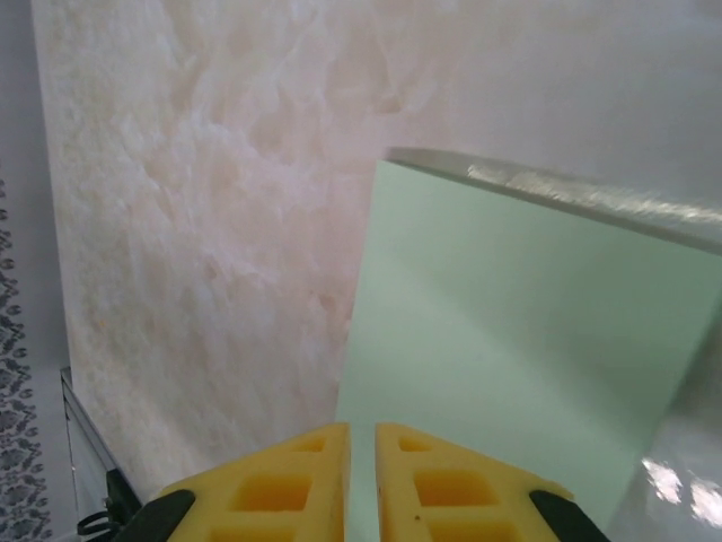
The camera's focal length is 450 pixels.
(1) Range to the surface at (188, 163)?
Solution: Around 23.7 centimetres.
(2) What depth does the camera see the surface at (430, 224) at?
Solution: The camera is 13.4 centimetres from the surface at (430, 224).
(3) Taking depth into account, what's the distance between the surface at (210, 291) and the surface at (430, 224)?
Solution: Roughly 15.1 centimetres in a straight line.
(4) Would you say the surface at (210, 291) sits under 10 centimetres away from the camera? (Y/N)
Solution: N
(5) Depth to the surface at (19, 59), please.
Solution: Around 45.1 centimetres.
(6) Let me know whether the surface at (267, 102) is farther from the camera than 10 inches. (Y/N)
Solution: N
